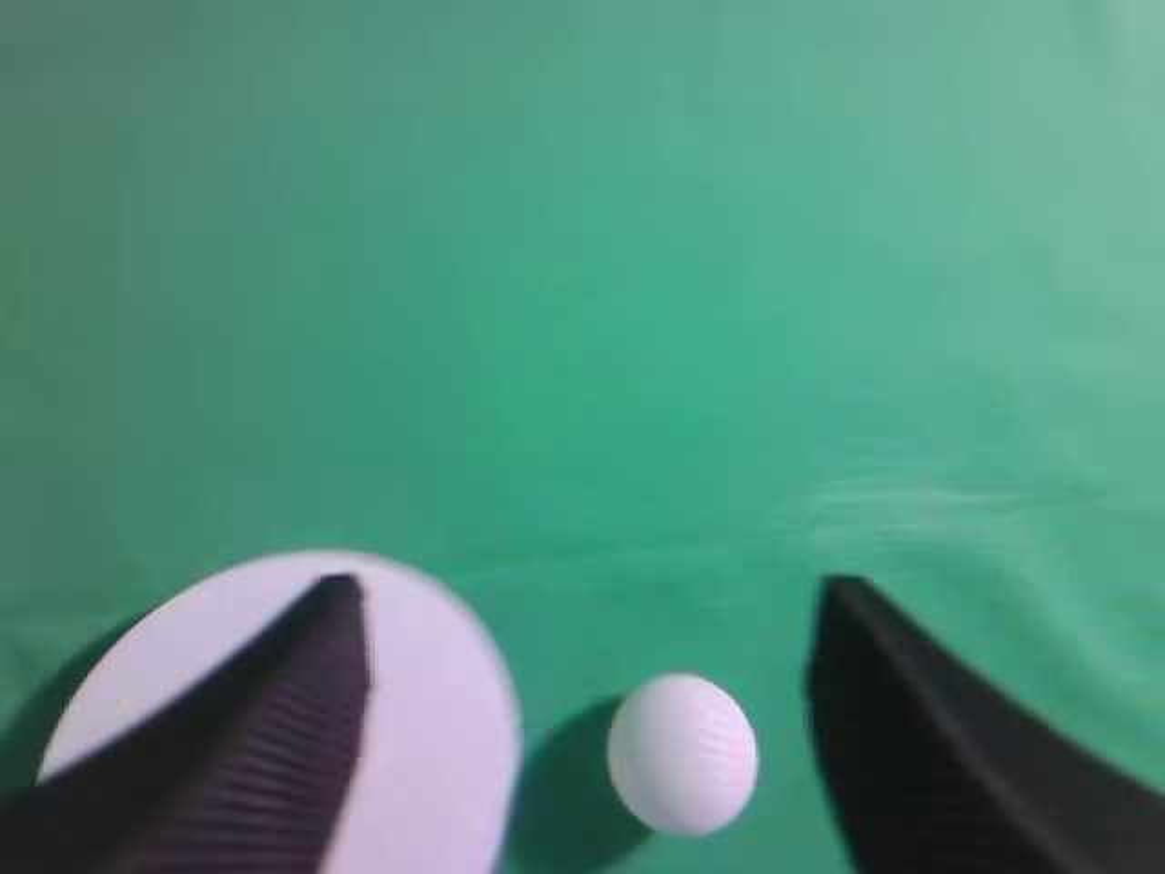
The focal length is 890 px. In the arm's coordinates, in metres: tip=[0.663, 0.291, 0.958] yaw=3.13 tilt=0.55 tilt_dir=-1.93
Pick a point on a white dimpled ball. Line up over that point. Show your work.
White dimpled ball: at (681, 752)
Going straight down, the gripper lands at: (492, 587)
Error right in the image ~ 0.047 m
Error up in the image ~ -0.040 m
Image right, in the arm's axes = (cos(yaw), sin(yaw)) = (cos(3.13), sin(3.13)) = (-1.000, 0.012)
Image up, in the arm's axes = (-sin(yaw), cos(yaw)) = (-0.012, -1.000)
Move = error right * image right + error up * image up = 0.047 * (-1.000, 0.012) + (-0.040) * (-0.012, -1.000) = (-0.047, 0.041) m
Goal = tip + move = (0.663, 0.291) + (-0.047, 0.041) = (0.616, 0.332) m
Length of the move = sqrt((-0.047)**2 + 0.041**2) = 0.062 m
Lined up before moving (within 0.02 m)? 0.062 >= 0.02, so no
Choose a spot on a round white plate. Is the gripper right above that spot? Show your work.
Round white plate: at (437, 709)
Going straight down, the gripper lands at: (492, 587)
Error right in the image ~ -0.015 m
Error up in the image ~ -0.033 m
Image right, in the arm's axes = (cos(yaw), sin(yaw)) = (cos(3.13), sin(3.13)) = (-1.000, 0.012)
Image up, in the arm's axes = (-sin(yaw), cos(yaw)) = (-0.012, -1.000)
Move = error right * image right + error up * image up = -0.015 * (-1.000, 0.012) + (-0.033) * (-0.012, -1.000) = (0.015, 0.033) m
Goal = tip + move = (0.663, 0.291) + (0.015, 0.033) = (0.678, 0.324) m
Length of the move = sqrt(0.015**2 + 0.033**2) = 0.036 m
Lined up (within 0.02 m)? 0.036 >= 0.02, so no
